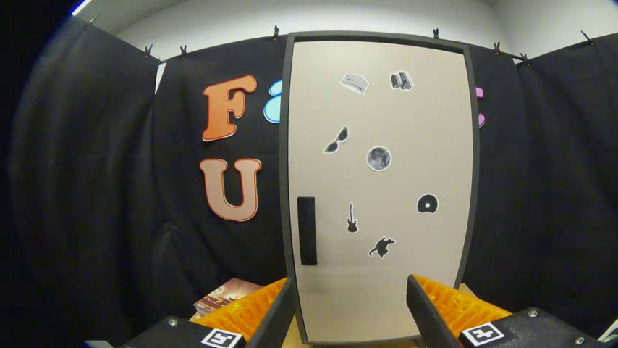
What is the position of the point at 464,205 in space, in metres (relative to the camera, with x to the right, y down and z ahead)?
(0.299, 0.069, 0.384)

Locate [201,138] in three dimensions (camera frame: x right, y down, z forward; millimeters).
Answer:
(-494, -182, 994)

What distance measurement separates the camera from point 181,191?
3.313 feet

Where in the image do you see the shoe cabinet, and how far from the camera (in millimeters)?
(381,187), 410 millimeters

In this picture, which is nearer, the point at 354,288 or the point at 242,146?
the point at 354,288

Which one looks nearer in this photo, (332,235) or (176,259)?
(332,235)

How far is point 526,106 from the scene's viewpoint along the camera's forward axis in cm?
76.7

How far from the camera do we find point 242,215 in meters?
0.957

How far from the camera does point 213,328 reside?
0.268 feet

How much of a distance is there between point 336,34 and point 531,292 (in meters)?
1.442

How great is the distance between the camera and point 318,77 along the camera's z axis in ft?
1.373

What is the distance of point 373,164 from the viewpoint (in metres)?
0.410

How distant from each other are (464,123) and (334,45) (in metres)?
0.315

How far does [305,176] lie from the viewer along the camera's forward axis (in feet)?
1.417

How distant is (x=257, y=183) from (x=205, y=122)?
0.413 metres

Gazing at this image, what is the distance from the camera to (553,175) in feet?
2.061

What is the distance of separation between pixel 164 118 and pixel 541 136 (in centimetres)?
184.4

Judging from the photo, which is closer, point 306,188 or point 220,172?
point 306,188
